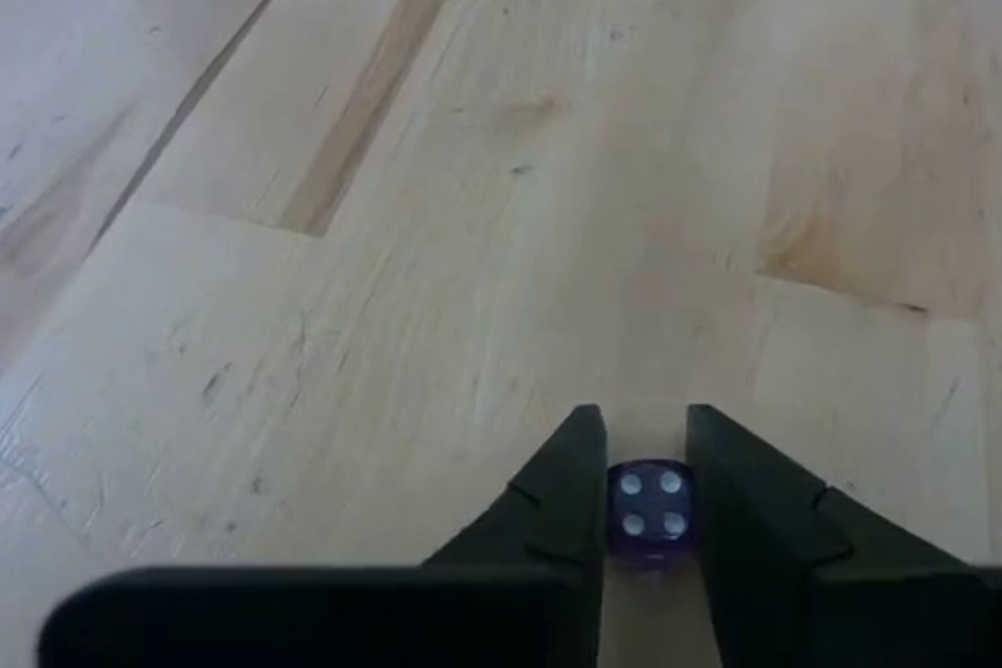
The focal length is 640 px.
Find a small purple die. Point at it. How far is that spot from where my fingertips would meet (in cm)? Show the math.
Where the fingertips would meet: pixel (650, 430), depth ~ 11.0 cm
Small purple die: pixel (647, 511), depth ~ 8.9 cm
Forward = object depth - fingertip depth = 8.9 - 11.0 = -2.1 cm
Right of the fingertips ~ -0.2 cm
Down from the fingertips ~ 0.8 cm
Total distance = sqrt(forward**2 + right**2 + down**2) = sqrt((-2.1)**2 + (-0.2)**2 + 0.8**2) = 2.3 cm
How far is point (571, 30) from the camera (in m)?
0.141
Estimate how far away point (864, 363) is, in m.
0.109
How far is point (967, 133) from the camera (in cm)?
13.1
